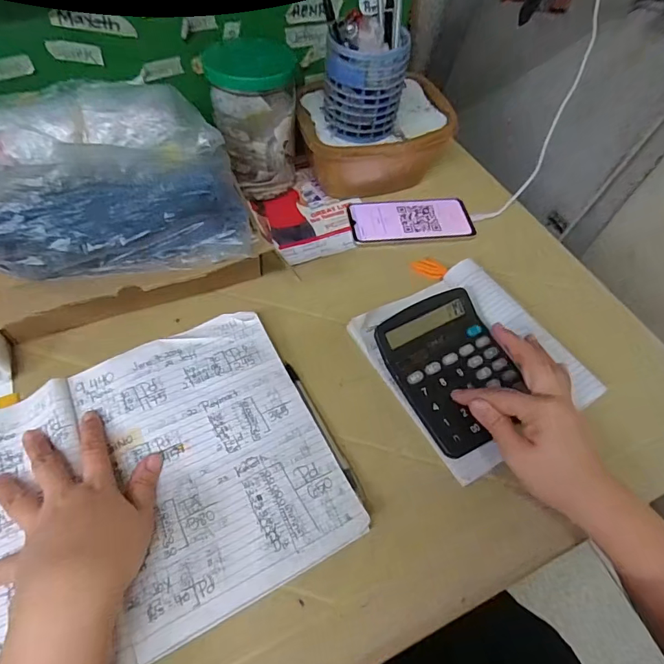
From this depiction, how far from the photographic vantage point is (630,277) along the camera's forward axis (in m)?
1.041

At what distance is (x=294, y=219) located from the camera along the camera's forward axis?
1.902ft

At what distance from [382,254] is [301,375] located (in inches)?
7.52

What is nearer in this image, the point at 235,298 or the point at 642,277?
the point at 235,298

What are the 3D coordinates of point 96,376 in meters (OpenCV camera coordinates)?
(-0.220, 0.042, 0.420)

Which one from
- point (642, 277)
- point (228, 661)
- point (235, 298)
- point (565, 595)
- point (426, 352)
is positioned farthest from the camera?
point (642, 277)

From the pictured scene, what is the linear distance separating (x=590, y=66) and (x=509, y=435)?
845 mm

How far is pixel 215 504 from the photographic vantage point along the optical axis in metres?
0.365

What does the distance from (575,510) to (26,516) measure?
40.5cm

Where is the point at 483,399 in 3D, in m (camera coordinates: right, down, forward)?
(0.132, 0.059, 0.390)

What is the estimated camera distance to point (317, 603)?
1.123ft

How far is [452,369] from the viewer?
437mm

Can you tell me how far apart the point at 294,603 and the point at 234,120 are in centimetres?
49.0

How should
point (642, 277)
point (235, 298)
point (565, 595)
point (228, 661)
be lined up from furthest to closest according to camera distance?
point (642, 277), point (565, 595), point (235, 298), point (228, 661)

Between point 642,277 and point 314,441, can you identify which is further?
point 642,277

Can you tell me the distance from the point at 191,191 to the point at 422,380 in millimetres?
279

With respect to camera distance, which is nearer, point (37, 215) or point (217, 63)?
point (37, 215)

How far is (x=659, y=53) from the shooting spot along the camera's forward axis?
0.772 metres

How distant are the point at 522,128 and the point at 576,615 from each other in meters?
1.011

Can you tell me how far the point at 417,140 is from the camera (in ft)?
1.755

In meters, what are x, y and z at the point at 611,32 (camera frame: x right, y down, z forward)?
(0.507, -0.545, 0.815)

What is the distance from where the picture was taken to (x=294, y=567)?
0.341m

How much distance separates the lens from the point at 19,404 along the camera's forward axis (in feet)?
1.338
